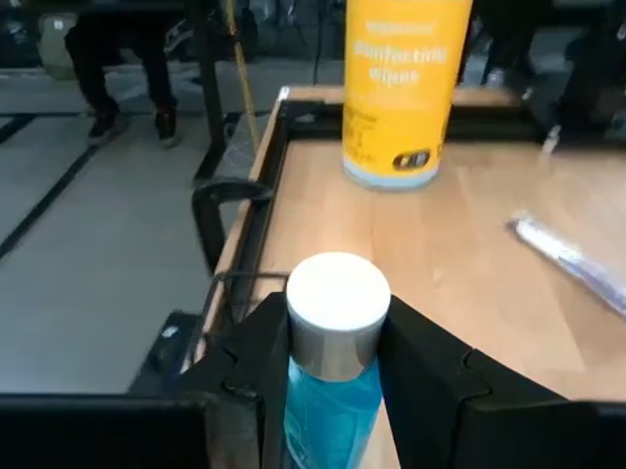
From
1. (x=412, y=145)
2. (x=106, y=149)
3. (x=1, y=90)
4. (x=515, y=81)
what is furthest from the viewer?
(x=1, y=90)

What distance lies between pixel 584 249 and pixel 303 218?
25.2 cm

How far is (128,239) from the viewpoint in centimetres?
167.1

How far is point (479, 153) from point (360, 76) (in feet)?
0.642

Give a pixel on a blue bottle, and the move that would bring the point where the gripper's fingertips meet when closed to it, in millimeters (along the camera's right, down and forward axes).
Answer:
(329, 378), offset (-1, 13, -13)

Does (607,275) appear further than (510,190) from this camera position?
No

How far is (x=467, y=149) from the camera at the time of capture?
0.516 m

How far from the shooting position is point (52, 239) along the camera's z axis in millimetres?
1679

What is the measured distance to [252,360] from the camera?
0.068 metres

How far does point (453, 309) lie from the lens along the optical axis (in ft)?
1.080

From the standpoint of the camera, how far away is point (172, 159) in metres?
2.148

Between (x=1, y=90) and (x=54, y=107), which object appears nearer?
(x=54, y=107)

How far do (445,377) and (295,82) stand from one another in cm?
304.5

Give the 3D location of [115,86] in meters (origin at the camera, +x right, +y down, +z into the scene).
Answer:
(-1.393, -1.042, 2.893)

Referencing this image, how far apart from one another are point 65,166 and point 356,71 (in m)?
2.193

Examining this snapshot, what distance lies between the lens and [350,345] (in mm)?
90

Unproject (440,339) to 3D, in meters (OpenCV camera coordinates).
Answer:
(0.024, 0.020, 0.080)

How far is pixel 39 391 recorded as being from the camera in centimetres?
116.6
